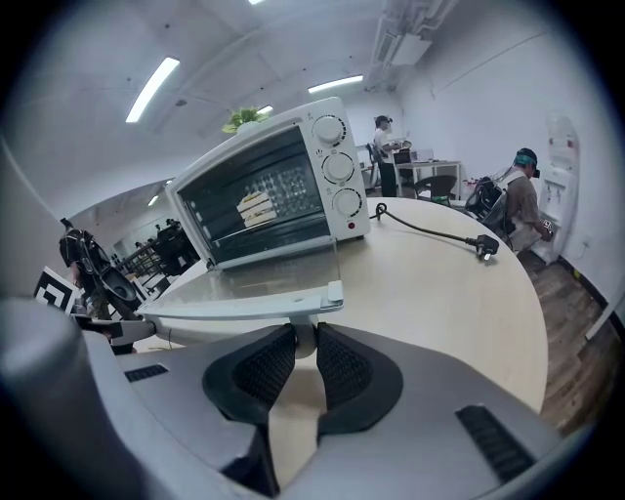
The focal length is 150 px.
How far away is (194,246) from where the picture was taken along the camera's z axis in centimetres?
32.5

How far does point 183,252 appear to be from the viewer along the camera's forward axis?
189.2 cm

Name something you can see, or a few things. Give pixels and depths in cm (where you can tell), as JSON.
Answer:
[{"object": "oven", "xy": [273, 190], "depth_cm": 31.0}, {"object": "door", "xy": [244, 293]}]

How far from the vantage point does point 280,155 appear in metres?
0.270

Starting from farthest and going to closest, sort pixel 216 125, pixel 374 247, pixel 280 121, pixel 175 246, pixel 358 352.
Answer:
pixel 216 125, pixel 175 246, pixel 374 247, pixel 280 121, pixel 358 352

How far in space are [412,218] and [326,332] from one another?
0.369 m

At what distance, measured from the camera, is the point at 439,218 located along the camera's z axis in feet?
0.927

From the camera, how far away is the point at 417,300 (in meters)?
0.148

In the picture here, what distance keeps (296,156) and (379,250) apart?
24.4 centimetres

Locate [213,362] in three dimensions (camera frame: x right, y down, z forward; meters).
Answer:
(-0.045, 0.052, 0.052)

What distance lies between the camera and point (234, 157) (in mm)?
243

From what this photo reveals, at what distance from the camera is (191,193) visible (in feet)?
0.974

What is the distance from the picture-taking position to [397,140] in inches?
126.57

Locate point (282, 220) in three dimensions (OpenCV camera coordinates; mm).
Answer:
(-62, -72, 336)

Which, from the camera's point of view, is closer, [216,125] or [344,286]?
[344,286]

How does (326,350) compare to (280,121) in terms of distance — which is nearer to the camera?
(326,350)

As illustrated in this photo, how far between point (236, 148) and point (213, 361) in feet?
0.996

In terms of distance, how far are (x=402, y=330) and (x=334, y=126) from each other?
0.286 meters
